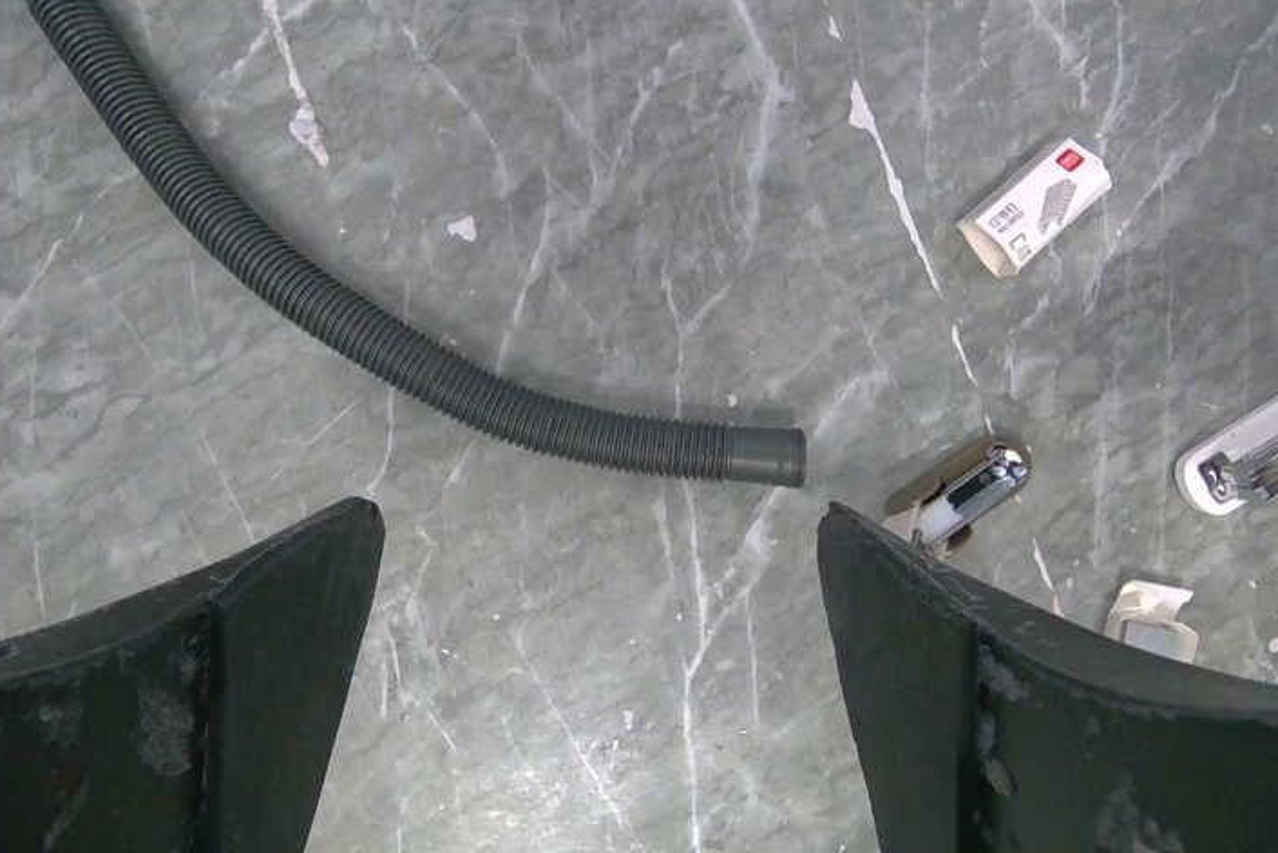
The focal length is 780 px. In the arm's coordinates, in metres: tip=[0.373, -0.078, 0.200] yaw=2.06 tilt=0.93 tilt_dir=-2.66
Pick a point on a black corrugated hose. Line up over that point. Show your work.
Black corrugated hose: pixel (616, 440)
Spot straight below the gripper: (609, 481)
Error right in the picture ~ 0.004 m
Error up in the picture ~ 0.017 m
Picture right, in the arm's axes = (cos(yaw), sin(yaw)) = (cos(2.06), sin(2.06)) = (-0.470, 0.883)
Picture up, in the arm's axes = (-sin(yaw), cos(yaw)) = (-0.883, -0.470)
Move = error right * picture right + error up * picture up = 0.004 * (-0.470, 0.883) + 0.017 * (-0.883, -0.470) = (-0.017, -0.004) m
Target = tip + move = (0.373, -0.078) + (-0.017, -0.004) = (0.356, -0.082) m
Distance to move = sqrt((-0.017)**2 + (-0.004)**2) = 0.017 m
Lined up before the move (within 0.02 m)? 0.017 < 0.02, so yes
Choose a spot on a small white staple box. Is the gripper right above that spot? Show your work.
Small white staple box: pixel (1059, 183)
Spot straight below the gripper: (609, 481)
Error right in the picture ~ 0.183 m
Error up in the picture ~ 0.123 m
Picture right, in the arm's axes = (cos(yaw), sin(yaw)) = (cos(2.06), sin(2.06)) = (-0.470, 0.883)
Picture up, in the arm's axes = (-sin(yaw), cos(yaw)) = (-0.883, -0.470)
Move = error right * picture right + error up * picture up = 0.183 * (-0.470, 0.883) + 0.123 * (-0.883, -0.470) = (-0.195, 0.104) m
Target = tip + move = (0.373, -0.078) + (-0.195, 0.104) = (0.178, 0.026) m
Distance to move = sqrt((-0.195)**2 + 0.104**2) = 0.221 m
Lined up (within 0.02 m)? 0.221 >= 0.02, so no
